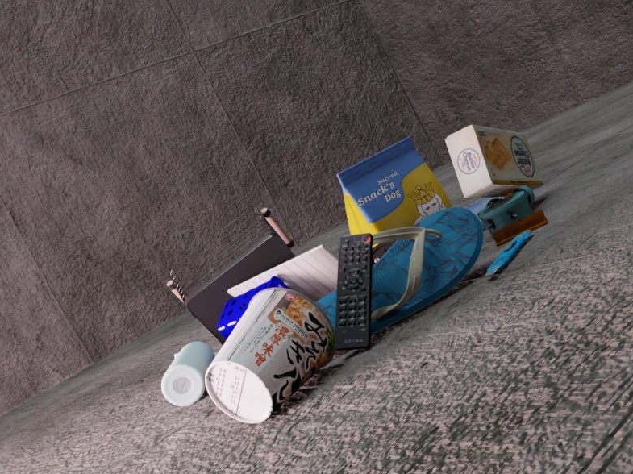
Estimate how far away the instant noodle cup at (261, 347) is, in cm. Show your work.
Edges: (213, 401), (317, 305)
Actual size parallel to the image plane ≈ 16.5 cm
Size in the image = √((317 − 213)² + (401 − 305)²) = 142 px
Focal length ≈ 740 px
Depth = focal length × actual size ÷ size in the image = 740 × 16.5 ÷ 142 = 86.0 cm
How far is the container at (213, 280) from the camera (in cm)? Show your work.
Edges: (269, 208), (186, 309)
Actual size parallel to the image plane ≈ 24.8 cm
Size in the image = √((269 − 186)² + (309 − 208)²) = 131 px
Depth = focal length × actual size ÷ size in the image = 740 × 24.8 ÷ 131 = 140.1 cm
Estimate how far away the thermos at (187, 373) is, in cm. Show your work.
Edges: (194, 341), (178, 406)
Actual size parallel to the image plane ≈ 11.0 cm
Size in the image = √((194 − 178)² + (406 − 341)²) = 67 px
Depth = focal length × actual size ÷ size in the image = 740 × 11.0 ÷ 67 = 121.5 cm
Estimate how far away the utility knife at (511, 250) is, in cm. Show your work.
Edges: (530, 230), (487, 277)
Actual size parallel to the image plane ≈ 8.5 cm
Size in the image = √((530 − 487)² + (277 − 230)²) = 64 px
Depth = focal length × actual size ÷ size in the image = 740 × 8.5 ÷ 64 = 98.3 cm
